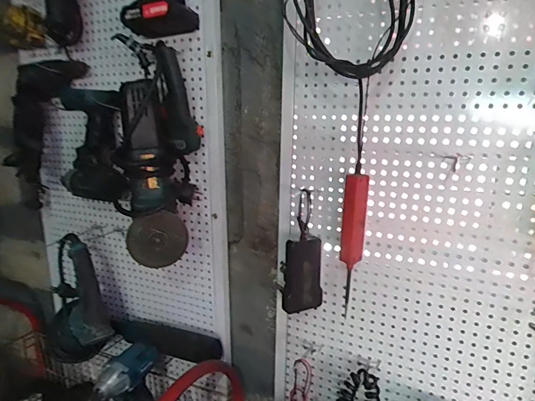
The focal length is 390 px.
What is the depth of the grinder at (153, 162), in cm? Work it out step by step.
Endpoints: (156, 41), (159, 268)
True size ≈ 36.7 cm
Size in the image = √((159 - 156)² + (268 - 41)²) = 227 px
Depth = focal length · true size / size in the image = 390 · 36.7 / 227 = 63.1 cm
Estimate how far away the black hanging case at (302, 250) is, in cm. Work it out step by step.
Endpoints: (301, 189), (304, 311)
True size ≈ 19.3 cm
Size in the image = √((304 - 301)² + (311 - 189)²) = 122 px
Depth = focal length · true size / size in the image = 390 · 19.3 / 122 = 61.7 cm
